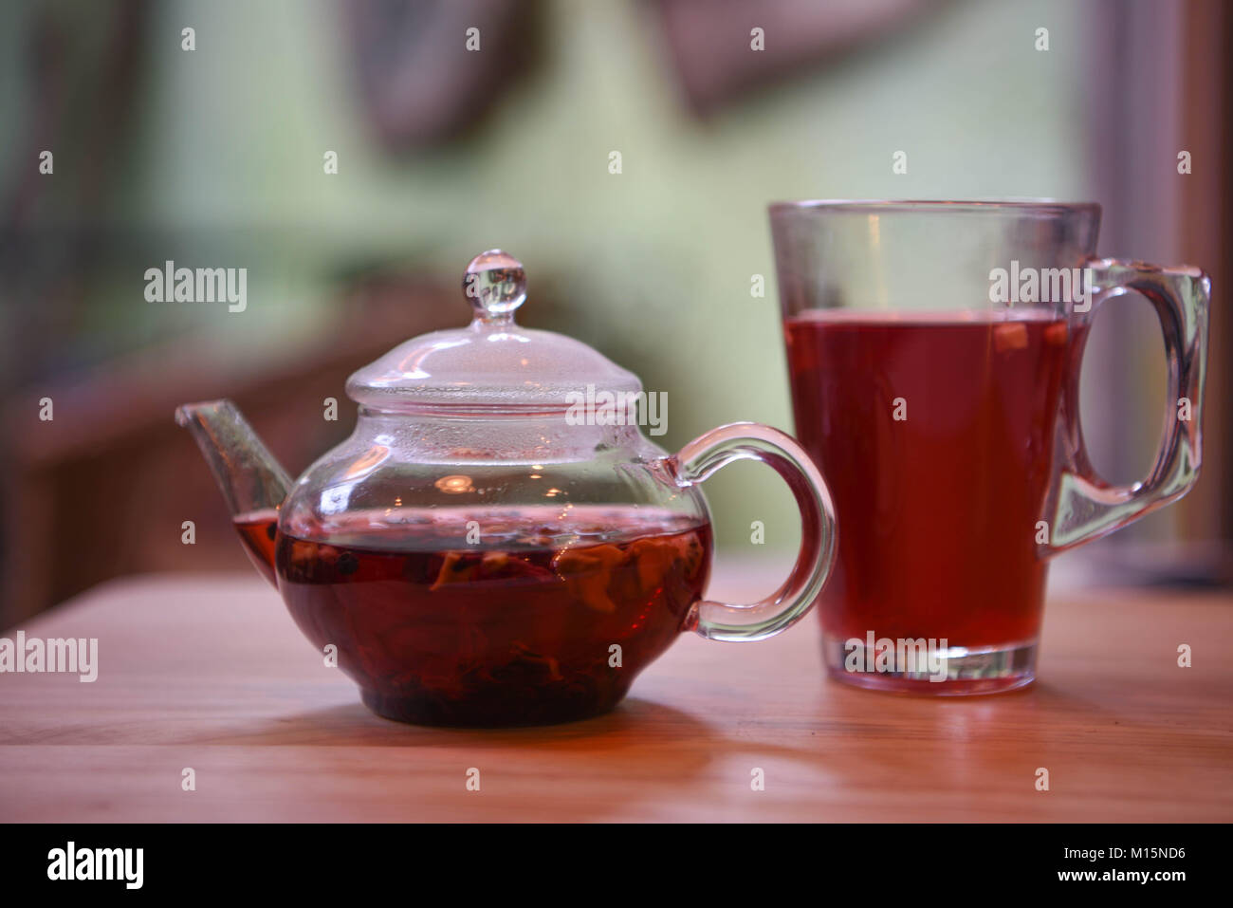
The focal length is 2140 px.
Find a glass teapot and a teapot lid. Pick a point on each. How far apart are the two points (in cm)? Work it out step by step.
Glass teapot: at (502, 526), depth ≈ 49.2 cm
Teapot lid: at (487, 358), depth ≈ 50.3 cm
Difference in the image plane ≈ 3.9 cm
Depth difference = 50.3 - 49.2 = 1.1 cm
Total distance = √(difference in the image plane² + depth difference²) = √(3.9² + 1.1²) = 4.1 cm
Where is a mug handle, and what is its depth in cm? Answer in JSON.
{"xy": [1184, 407], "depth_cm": 54.8}
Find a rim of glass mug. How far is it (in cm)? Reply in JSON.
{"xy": [935, 206], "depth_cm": 54.0}
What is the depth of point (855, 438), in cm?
55.3
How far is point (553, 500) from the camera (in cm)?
49.5
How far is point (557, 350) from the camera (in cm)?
50.9
